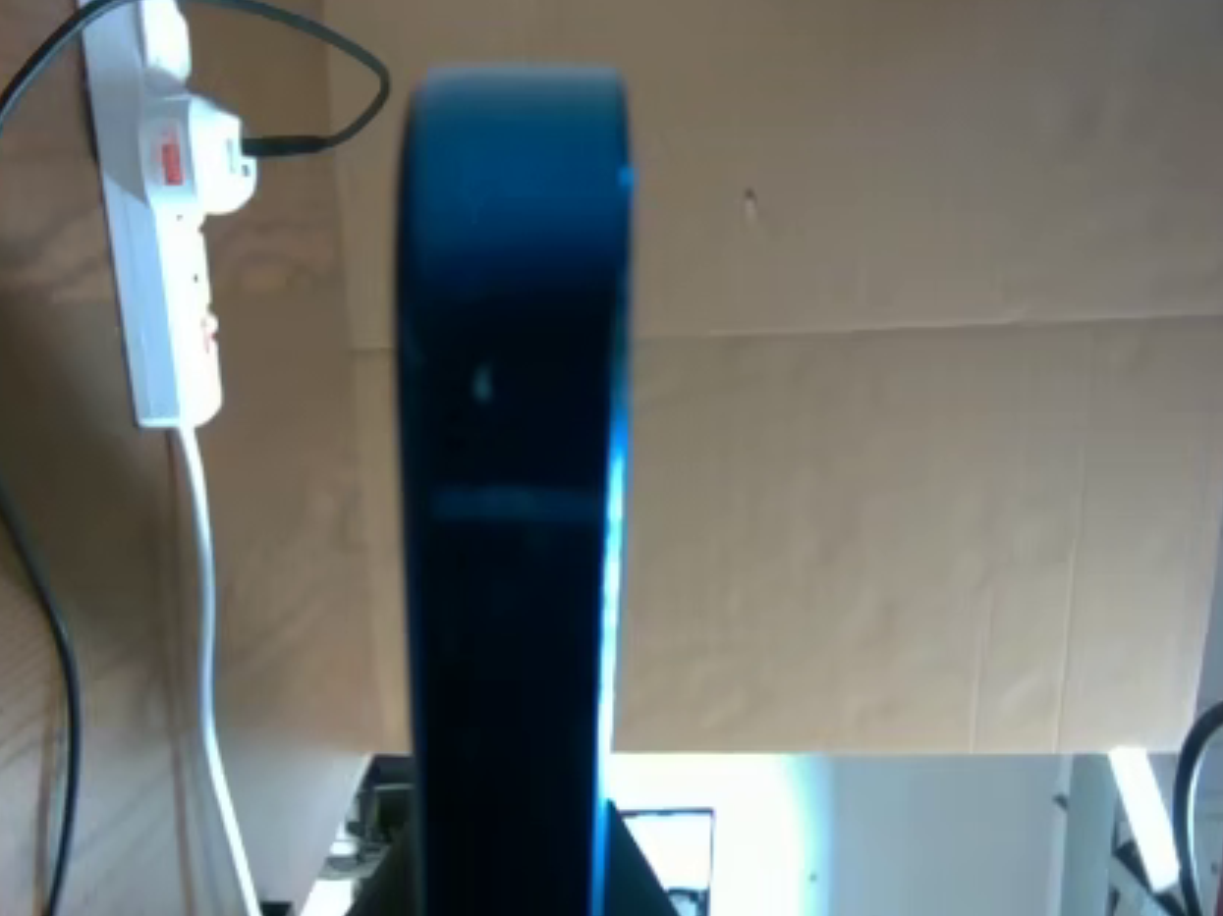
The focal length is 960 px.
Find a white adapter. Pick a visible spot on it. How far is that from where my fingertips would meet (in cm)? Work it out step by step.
Where the fingertips would meet: at (518, 843), depth: about 9.5 cm
White adapter: at (178, 166), depth: about 41.4 cm
Ahead = object depth - fingertip depth = 41.4 - 9.5 = 31.9 cm
Right of the fingertips: about -15.1 cm
Down from the fingertips: about -18.1 cm
Total distance = sqrt(ahead^2 + right^2 + down^2) = sqrt(31.9^2 + (-15.1)^2 + (-18.1)^2) = 39.7 cm
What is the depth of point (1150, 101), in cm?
77.0
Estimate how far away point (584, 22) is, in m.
0.801
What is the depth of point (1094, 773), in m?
3.370
